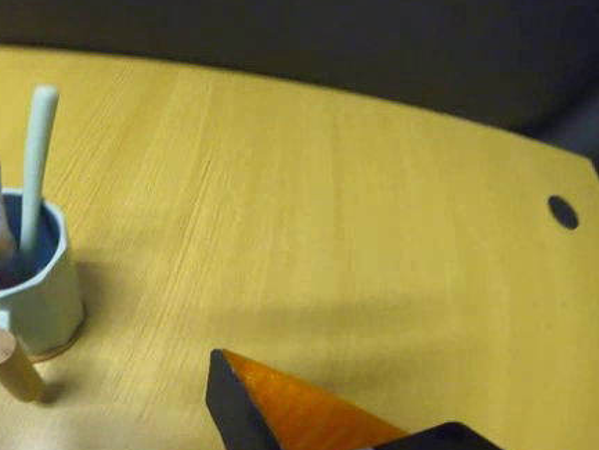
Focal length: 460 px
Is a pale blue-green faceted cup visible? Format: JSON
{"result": true}
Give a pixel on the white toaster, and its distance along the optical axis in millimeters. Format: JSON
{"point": null, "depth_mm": null}
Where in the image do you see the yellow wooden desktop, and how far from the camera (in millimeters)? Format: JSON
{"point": [311, 227], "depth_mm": 397}
